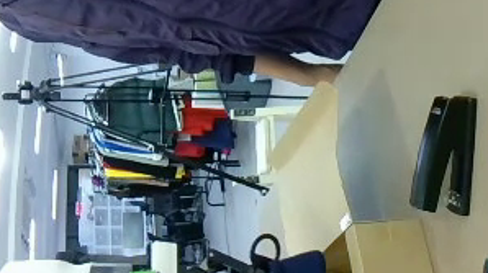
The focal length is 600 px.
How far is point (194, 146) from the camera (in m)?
4.67
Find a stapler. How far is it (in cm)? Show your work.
Location: (444, 156)
Edge pixels: (418, 152), (474, 156)
Size in the image = √((474 − 418)² + (156 − 152)²) = 56 px
Physical size ≈ 5.6 cm
Depth = focal length × physical size / size in the image = 600 × 5.6 / 56 = 60.0 cm
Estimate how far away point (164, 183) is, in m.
5.03
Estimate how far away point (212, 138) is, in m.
4.75
